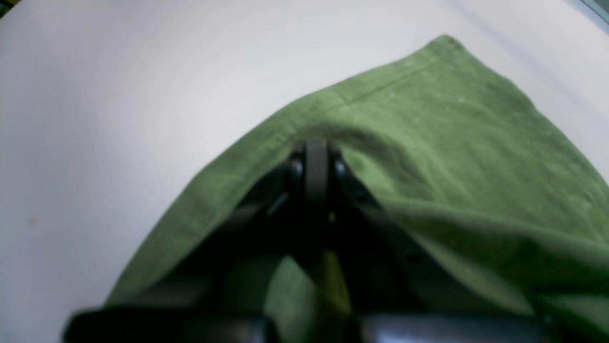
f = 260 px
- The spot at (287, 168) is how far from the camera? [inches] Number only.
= 4.0
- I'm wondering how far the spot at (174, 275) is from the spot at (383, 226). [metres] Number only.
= 0.054
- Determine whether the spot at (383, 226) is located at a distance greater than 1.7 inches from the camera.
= yes
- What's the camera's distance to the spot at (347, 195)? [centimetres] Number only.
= 8.9
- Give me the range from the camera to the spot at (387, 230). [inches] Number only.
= 2.8
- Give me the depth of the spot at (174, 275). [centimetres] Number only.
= 5.6
